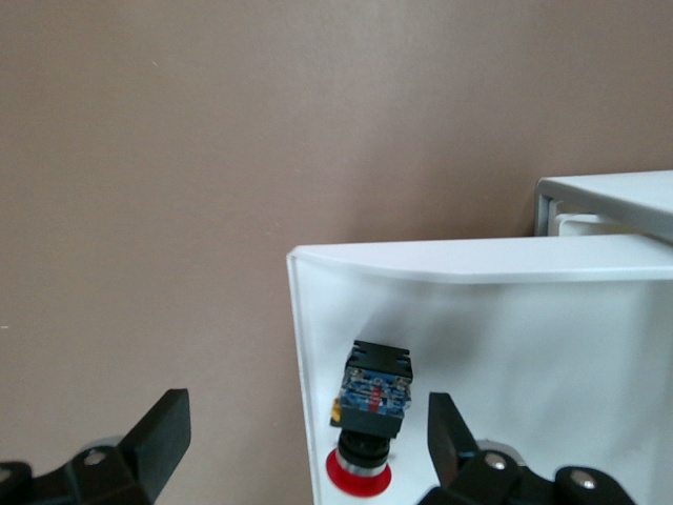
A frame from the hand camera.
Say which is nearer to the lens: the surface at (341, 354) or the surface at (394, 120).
the surface at (341, 354)
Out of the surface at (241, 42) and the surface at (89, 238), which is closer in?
the surface at (241, 42)
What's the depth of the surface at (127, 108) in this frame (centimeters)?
34.8 cm
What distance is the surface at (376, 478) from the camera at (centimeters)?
22.4 cm
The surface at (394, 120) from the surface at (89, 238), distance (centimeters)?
30.5 cm
